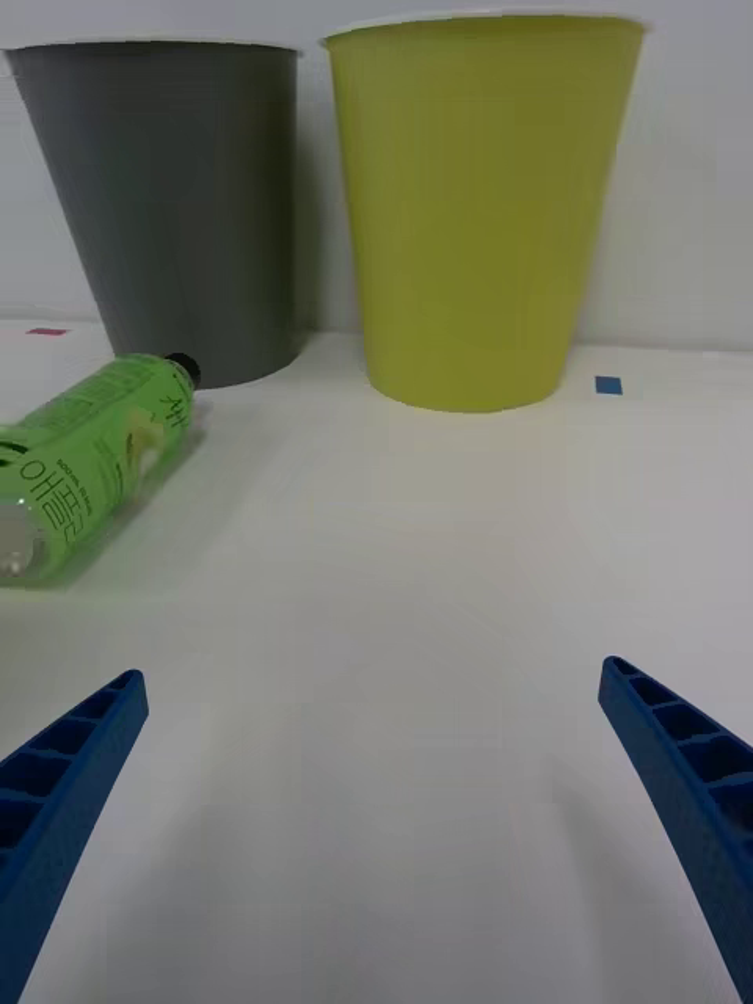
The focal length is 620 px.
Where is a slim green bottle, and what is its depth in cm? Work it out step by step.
Location: (63, 472)
Edges: (39, 410), (123, 499)
Apparent size = sqrt((123 - 39)^2 + (499 - 410)^2) = 122 px
Real size: about 5.9 cm
Distance from the camera = focal length * real size / apparent size = 620 * 5.9 / 122 = 30.0 cm
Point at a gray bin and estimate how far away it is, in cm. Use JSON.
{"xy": [176, 196], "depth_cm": 41.2}
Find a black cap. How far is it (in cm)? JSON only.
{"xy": [195, 374], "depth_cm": 42.8}
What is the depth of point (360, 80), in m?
0.353
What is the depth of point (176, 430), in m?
0.370
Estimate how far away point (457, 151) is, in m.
0.347
